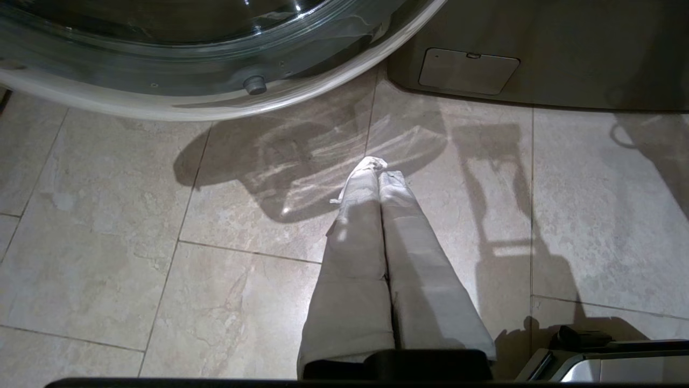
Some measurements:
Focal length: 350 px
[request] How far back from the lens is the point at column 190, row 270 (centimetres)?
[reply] ~66.0 cm.
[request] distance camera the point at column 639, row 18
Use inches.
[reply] ~19.3 in.
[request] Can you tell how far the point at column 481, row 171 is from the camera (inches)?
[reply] ~27.5 in.
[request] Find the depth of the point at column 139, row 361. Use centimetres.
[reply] ~61.9 cm.
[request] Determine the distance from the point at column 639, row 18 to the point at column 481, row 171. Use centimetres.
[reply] ~32.2 cm.
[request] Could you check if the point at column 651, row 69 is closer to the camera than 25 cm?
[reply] No.
